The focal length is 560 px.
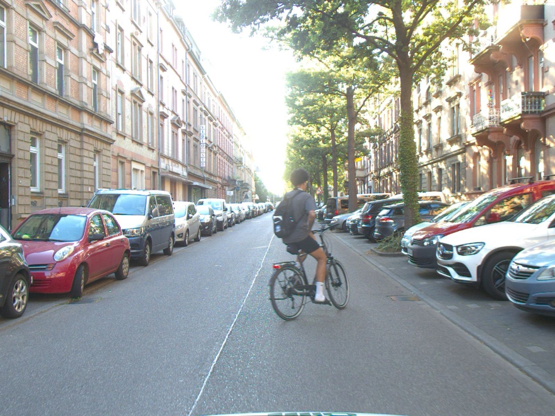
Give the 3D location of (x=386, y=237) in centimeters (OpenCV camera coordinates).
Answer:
(341, 89, 1752)

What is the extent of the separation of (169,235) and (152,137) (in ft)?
74.1

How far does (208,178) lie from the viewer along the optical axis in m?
62.7

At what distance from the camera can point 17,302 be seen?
26.2 feet

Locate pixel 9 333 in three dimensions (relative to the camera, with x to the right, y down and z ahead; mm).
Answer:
(-3343, 1495, 7030)

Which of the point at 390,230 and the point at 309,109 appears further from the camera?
the point at 309,109

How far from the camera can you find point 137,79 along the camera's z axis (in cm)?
3404

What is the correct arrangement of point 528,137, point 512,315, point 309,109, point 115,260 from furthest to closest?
point 309,109 > point 528,137 > point 115,260 > point 512,315

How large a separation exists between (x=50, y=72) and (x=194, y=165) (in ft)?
108

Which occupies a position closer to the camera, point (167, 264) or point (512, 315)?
point (512, 315)

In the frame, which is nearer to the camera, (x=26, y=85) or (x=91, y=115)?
(x=26, y=85)

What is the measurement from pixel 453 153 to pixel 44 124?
80.9ft

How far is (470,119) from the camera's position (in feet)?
106

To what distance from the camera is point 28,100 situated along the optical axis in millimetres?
19985

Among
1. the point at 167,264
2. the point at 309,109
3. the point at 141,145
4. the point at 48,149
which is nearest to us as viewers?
the point at 167,264

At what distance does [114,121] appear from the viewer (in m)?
29.8

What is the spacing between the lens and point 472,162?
105ft

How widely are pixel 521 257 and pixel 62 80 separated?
21.2 m

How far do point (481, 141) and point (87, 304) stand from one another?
24274 mm

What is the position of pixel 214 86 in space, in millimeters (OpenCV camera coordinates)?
(-7617, -14061, 68190)

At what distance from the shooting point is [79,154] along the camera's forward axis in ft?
81.2

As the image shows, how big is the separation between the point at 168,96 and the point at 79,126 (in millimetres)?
19556

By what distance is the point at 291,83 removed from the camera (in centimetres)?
3149
